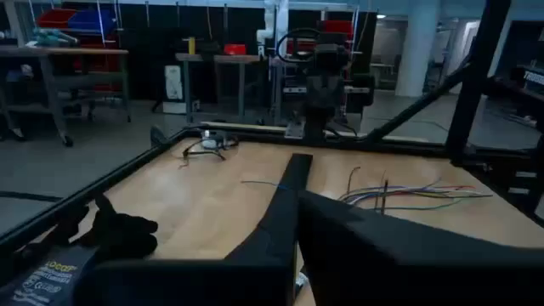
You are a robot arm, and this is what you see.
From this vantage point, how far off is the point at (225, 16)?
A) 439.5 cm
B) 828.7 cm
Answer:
A)
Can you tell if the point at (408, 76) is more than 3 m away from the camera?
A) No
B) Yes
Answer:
B)
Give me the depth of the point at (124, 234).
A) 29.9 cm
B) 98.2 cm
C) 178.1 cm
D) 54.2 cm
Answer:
A)
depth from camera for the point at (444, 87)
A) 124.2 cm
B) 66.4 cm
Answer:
B)
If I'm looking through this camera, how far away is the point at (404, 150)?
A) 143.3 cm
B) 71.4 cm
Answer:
B)
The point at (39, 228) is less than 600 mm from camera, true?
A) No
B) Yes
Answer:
B)
